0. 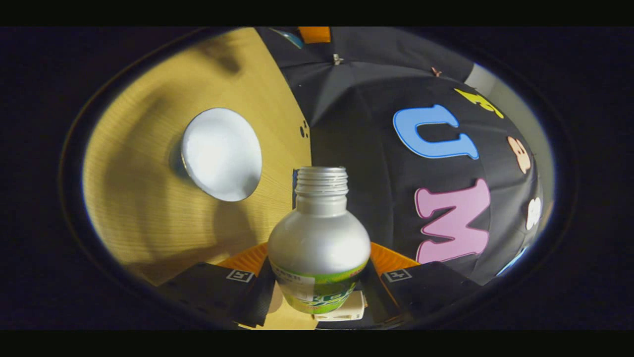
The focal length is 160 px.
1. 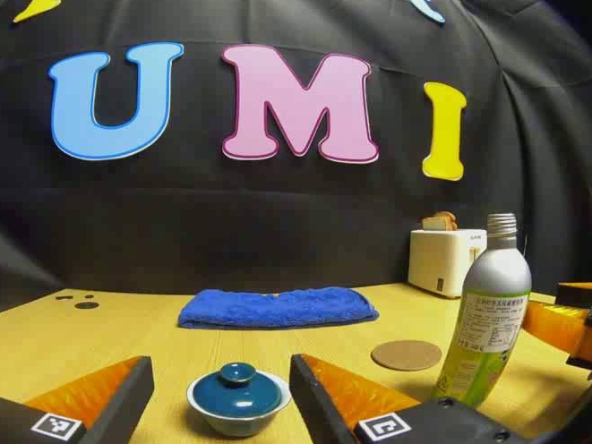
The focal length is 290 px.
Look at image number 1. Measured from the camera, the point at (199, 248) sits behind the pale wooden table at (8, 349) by 0.40 m.
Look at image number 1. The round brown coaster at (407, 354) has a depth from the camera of 0.32 m.
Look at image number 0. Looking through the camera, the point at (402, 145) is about 0.60 m away.
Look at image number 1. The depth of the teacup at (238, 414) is 0.15 m.
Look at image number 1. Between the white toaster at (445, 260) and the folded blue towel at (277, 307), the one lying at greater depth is the white toaster.
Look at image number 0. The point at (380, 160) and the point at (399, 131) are 0.17 m apart.
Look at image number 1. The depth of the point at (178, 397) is 0.22 m.
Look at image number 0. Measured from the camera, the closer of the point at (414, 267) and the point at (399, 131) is the point at (414, 267).
